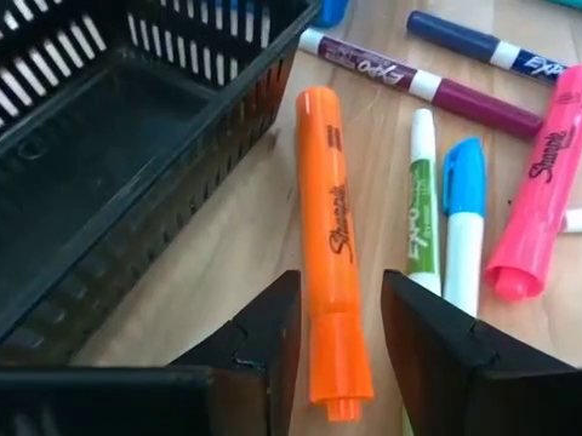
Is the separation between the green marker at <422, 212> and the tool tip below 4 inches?
yes
State whether the pink marker at <517, 270> appears left or right of the gripper.
right
distance from fingertips to the orange marker at <342, 383> in inches? Roughly is fine. Write numbers in words.
one inch
